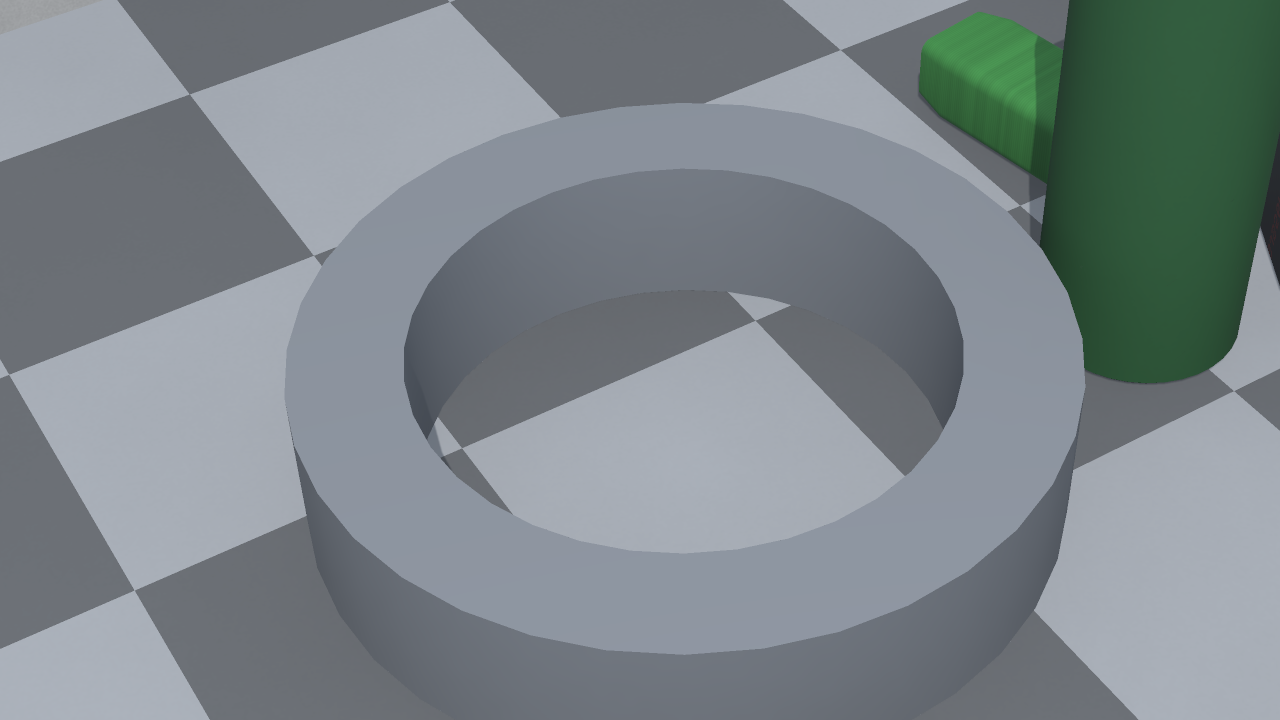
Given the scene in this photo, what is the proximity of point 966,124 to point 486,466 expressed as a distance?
0.347 ft

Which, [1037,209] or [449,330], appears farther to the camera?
[1037,209]

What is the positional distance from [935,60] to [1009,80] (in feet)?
0.047

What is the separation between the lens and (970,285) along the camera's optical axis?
0.318 metres

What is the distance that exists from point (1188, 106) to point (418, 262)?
108mm

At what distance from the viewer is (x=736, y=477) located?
32.6 cm

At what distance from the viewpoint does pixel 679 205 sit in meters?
0.343

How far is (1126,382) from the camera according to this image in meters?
0.337

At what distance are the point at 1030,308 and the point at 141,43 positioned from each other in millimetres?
177

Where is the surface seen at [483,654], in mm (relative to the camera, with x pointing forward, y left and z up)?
(282, 19, -36)

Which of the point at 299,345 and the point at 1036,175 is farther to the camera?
the point at 1036,175

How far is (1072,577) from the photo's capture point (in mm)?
310

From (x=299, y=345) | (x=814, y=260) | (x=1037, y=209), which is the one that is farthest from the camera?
(x=1037, y=209)

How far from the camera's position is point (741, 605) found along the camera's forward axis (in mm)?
277

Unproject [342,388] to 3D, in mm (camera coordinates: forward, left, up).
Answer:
(306, 40, -4)

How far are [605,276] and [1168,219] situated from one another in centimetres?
8.6

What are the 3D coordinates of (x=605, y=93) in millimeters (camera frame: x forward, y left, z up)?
(392, 6, 46)

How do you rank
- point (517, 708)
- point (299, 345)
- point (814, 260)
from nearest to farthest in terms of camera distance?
point (517, 708)
point (299, 345)
point (814, 260)

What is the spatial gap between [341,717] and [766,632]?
0.197ft

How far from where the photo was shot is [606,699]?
279 millimetres

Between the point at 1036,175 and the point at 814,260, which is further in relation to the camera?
the point at 1036,175

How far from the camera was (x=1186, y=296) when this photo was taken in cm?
32.4

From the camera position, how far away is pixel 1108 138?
310 millimetres
